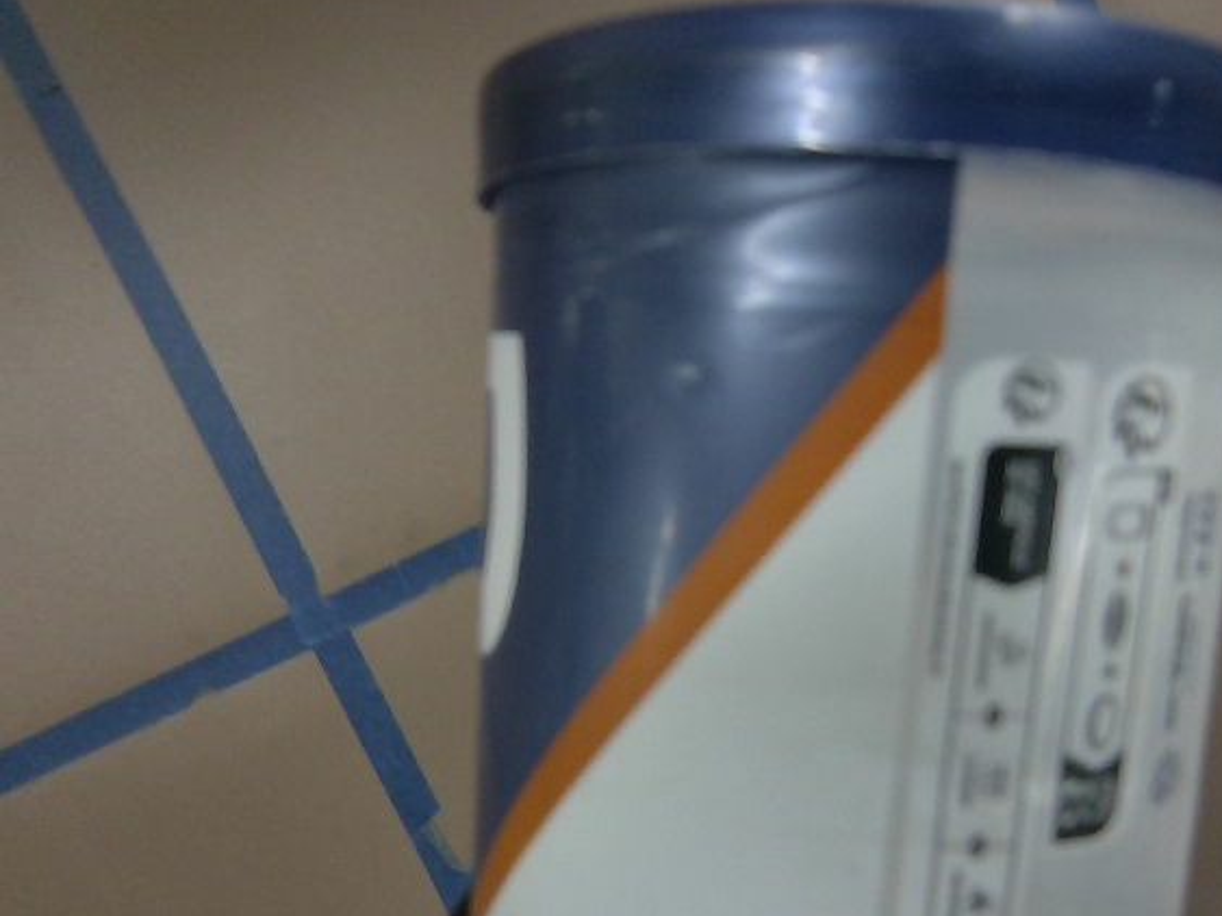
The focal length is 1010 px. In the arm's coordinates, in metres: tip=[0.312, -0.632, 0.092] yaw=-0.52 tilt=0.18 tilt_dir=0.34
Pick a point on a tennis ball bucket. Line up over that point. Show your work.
Tennis ball bucket: at (871, 361)
Where the gripper would land: (707, 747)
Offset right in the picture ≈ -0.007 m (measured parallel to the ground, though from here the point appears right of the landing spot)
Offset up in the picture ≈ 0.066 m
Picture right, in the arm's axes = (cos(yaw), sin(yaw)) = (cos(-0.52), sin(-0.52)) = (0.868, -0.497)
Picture up, in the arm's axes = (-sin(yaw), cos(yaw)) = (0.497, 0.868)
Move = offset right · picture right + offset up · picture up = -0.007 · (0.868, -0.497) + 0.066 · (0.497, 0.868) = (0.027, 0.061) m
Goal = tip + move = (0.312, -0.632) + (0.027, 0.061) = (0.339, -0.571) m
Length of the move = √(0.027² + 0.061²) = 0.067 m
Lined up before the move (within 0.02 m)? 0.067 ≥ 0.02, so no
